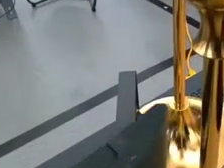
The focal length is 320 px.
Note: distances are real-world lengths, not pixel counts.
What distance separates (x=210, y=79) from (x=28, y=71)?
6.548ft

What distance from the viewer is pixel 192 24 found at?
226.6 cm

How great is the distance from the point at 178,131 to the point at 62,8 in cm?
250.1

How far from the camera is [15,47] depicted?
7.319 feet

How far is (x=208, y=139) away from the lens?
93 mm

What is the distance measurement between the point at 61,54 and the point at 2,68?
13.38 inches

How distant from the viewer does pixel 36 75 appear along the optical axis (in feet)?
6.485

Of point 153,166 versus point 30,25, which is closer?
point 153,166

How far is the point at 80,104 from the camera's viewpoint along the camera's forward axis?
1.736 m

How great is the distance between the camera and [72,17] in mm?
2466

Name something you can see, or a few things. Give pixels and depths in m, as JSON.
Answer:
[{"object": "brass candlestick", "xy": [212, 112], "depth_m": 0.086}]

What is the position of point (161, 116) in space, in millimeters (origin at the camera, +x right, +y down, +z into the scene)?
(15, 9, 94)

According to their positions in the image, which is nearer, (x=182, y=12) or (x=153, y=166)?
(x=153, y=166)

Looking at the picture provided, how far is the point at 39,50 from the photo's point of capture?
2.169m

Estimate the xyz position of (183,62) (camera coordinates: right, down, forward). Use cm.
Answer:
(3.6, -1.1, 15.9)

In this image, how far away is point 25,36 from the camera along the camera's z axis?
2318 mm

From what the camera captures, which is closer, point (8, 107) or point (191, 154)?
point (191, 154)

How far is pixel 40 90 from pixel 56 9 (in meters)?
0.941
